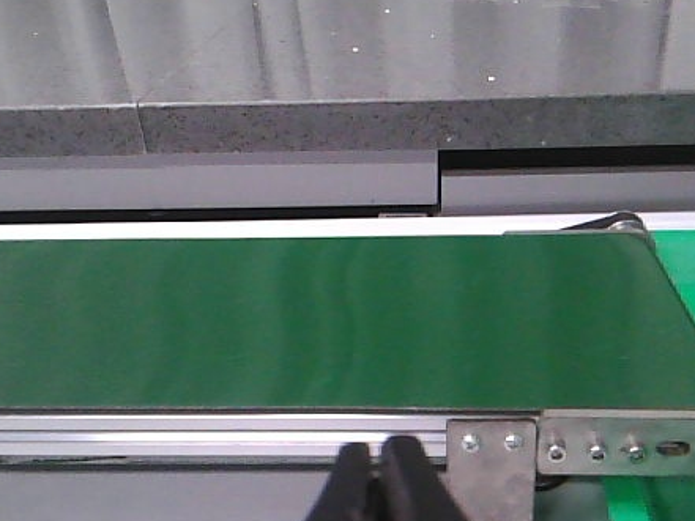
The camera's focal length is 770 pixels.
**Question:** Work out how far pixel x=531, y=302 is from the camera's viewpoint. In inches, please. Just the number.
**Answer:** 13.9

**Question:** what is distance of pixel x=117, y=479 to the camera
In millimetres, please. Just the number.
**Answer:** 368

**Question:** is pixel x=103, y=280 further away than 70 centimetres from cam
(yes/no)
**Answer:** no

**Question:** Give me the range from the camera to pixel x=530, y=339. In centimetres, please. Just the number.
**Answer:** 32.7

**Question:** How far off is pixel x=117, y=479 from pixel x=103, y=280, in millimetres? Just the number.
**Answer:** 98

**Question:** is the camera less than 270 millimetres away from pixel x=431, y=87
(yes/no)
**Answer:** no

